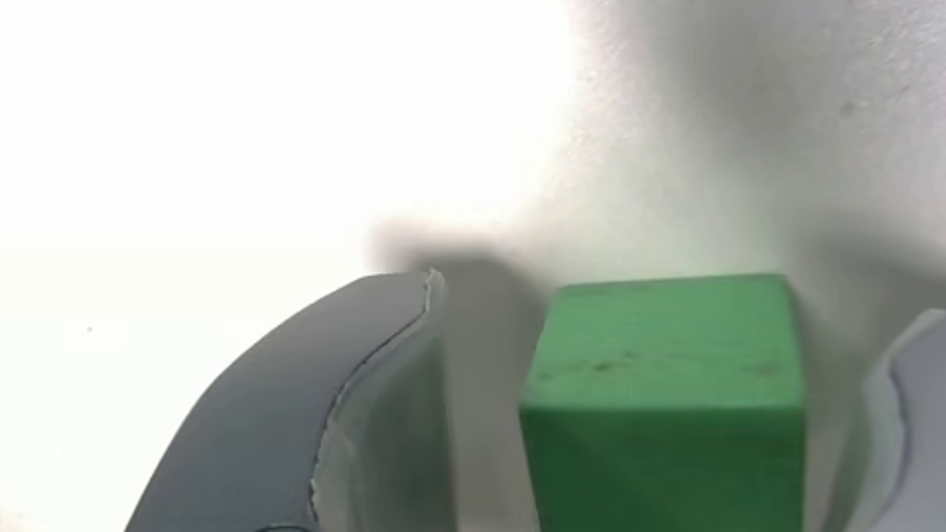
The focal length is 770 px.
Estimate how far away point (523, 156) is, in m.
0.136
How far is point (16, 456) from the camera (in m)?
0.225
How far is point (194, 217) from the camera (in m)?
0.163
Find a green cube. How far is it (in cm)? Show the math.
Location: (659, 412)
Edges: (524, 444), (805, 427)
Apparent size = √((805 - 524)² + (444 - 427)²) = 282 px
Real size ≈ 4.1 cm
Depth = focal length · real size / apparent size = 770 · 4.1 / 282 = 11.2 cm
